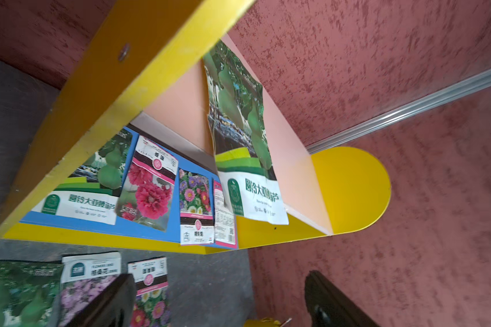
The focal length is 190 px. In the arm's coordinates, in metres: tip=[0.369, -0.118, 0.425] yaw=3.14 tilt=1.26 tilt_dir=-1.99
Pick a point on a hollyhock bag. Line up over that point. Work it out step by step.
Hollyhock bag: pixel (143, 205)
Spot straight below the gripper: (19, 301)
Offset right in the image ≈ 0.094 m
Offset up in the image ≈ 0.145 m
Image right, in the arm's axes = (cos(yaw), sin(yaw)) = (cos(3.14), sin(3.14)) = (-1.000, 0.002)
Image up, in the arm's axes = (-sin(yaw), cos(yaw)) = (-0.002, -1.000)
Move = offset right · image right + offset up · image up = 0.094 · (-1.000, 0.002) + 0.145 · (-0.002, -1.000) = (-0.094, -0.145) m
New position = tip + move = (0.369, -0.118) + (-0.094, -0.145) = (0.275, -0.263) m
Distance to move = √((-0.094)² + (-0.145)²) = 0.173 m
Lined up before the move (within 0.02 m)? 0.173 ≥ 0.02, so no
